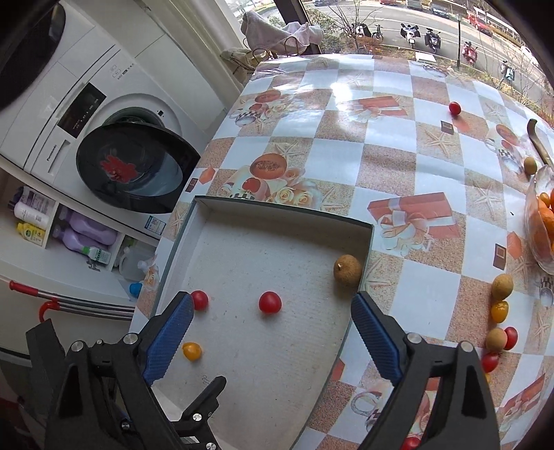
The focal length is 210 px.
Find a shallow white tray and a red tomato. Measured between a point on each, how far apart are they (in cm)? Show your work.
Shallow white tray: at (237, 250), depth ~ 24.1 cm
Red tomato: at (270, 303), depth ~ 18.6 cm
Offset across the image ~ 5.8 cm
Depth offset = 24.1 - 18.6 = 5.5 cm
Straight-line distance = sqrt(offset across the image**2 + depth offset**2) = sqrt(5.8**2 + 5.5**2) = 8.0 cm
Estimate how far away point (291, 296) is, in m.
0.199
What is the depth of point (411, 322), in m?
0.149
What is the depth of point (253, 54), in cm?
56.4
